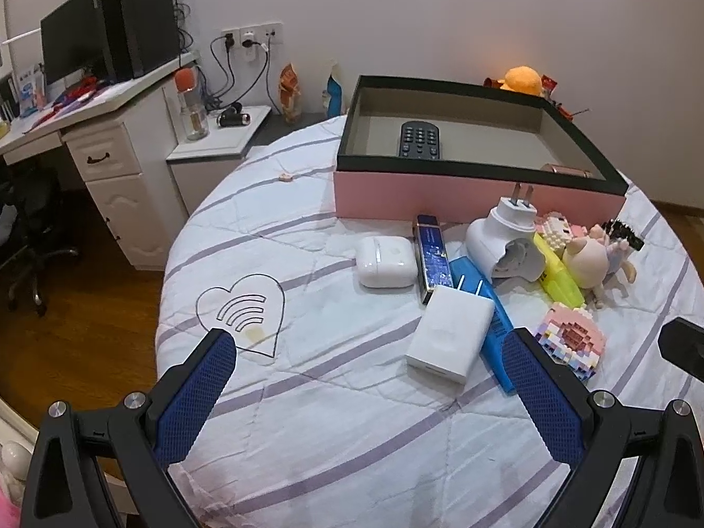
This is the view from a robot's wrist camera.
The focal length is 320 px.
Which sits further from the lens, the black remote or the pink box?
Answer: The black remote
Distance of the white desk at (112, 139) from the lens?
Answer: Around 69.8 cm
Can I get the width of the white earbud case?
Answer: Around 4.1 cm
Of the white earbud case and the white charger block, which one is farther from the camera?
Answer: The white earbud case
